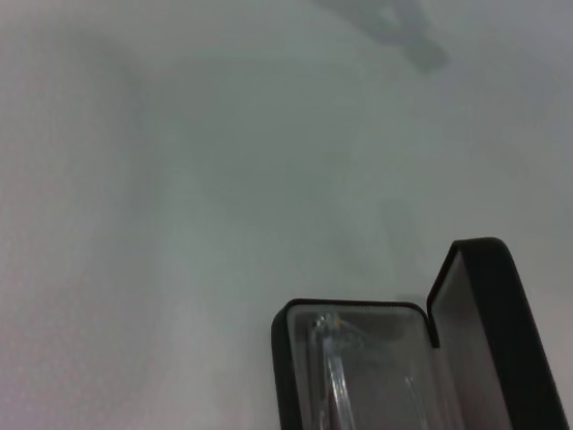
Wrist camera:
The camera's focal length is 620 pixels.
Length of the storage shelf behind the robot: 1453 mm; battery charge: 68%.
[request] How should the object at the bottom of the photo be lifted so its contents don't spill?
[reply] Gently, keeping it level.
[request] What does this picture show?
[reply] A black-edged open case with a grey interior and something clear and shiny inside sits on a plain pale surface, partly cut off by the bottom of the photo.
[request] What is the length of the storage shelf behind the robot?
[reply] The storage shelf is 1453 mm long.
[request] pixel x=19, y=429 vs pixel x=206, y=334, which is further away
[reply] Pixel x=206, y=334 is the more distant one.
